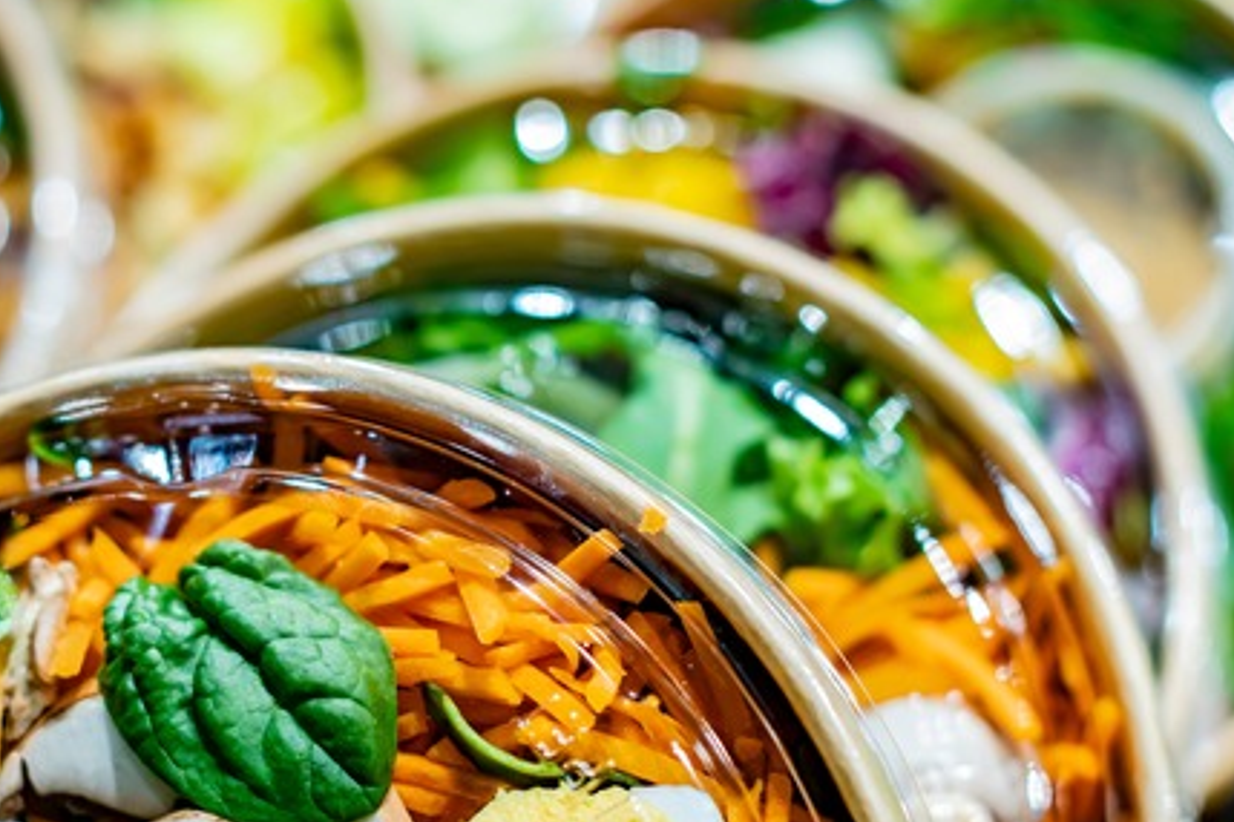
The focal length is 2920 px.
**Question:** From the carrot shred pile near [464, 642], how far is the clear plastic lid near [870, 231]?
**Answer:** Around 12.2 centimetres.

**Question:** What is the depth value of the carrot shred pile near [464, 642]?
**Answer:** About 30.5 centimetres.

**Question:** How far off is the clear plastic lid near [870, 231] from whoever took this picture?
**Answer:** That's 40.0 centimetres.

